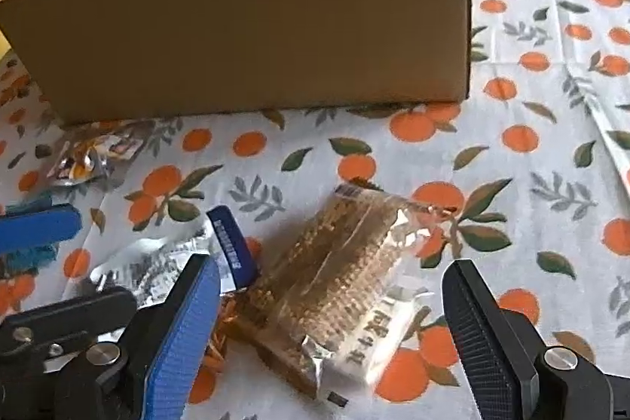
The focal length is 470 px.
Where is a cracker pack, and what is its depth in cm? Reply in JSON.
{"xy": [344, 286], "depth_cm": 17.4}
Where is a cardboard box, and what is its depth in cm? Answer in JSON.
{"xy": [268, 22], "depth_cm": 23.5}
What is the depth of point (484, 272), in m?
0.20
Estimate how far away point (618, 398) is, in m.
0.06
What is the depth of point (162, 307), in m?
0.09
